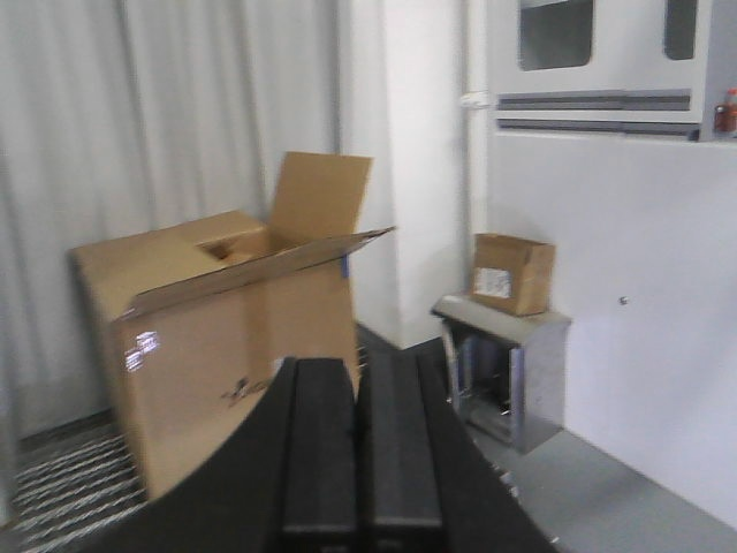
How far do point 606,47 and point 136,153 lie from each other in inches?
48.23

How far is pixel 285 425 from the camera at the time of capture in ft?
0.286

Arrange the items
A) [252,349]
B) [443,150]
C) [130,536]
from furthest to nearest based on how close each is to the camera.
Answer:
1. [443,150]
2. [252,349]
3. [130,536]

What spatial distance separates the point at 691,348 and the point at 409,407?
1.427m

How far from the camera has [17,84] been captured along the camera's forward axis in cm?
140.2

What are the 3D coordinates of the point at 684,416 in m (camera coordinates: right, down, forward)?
(0.772, 0.389, 1.344)

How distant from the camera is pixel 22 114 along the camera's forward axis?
4.661 ft

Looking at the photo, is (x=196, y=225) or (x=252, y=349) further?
(x=196, y=225)

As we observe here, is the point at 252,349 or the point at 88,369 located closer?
the point at 252,349

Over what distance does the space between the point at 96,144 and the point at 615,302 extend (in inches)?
55.51

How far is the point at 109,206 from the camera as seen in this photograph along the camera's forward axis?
62.02 inches

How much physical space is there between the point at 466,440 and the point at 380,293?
1.967 metres

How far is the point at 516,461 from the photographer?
5.170 feet

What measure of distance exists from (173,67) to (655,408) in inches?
60.32

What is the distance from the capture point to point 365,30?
1.749 metres

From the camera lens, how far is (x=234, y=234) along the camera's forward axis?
1.564 meters

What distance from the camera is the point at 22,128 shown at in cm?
142.7

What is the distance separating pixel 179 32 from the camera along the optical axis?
5.088 feet

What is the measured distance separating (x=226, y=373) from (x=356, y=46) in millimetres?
1100

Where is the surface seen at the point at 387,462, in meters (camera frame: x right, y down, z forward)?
(0.004, 0.029, 0.079)

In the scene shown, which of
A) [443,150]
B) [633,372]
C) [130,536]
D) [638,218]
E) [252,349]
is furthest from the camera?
[443,150]

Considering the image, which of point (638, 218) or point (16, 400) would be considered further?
point (16, 400)

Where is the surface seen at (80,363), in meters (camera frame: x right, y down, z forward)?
(-0.779, 0.319, 1.619)
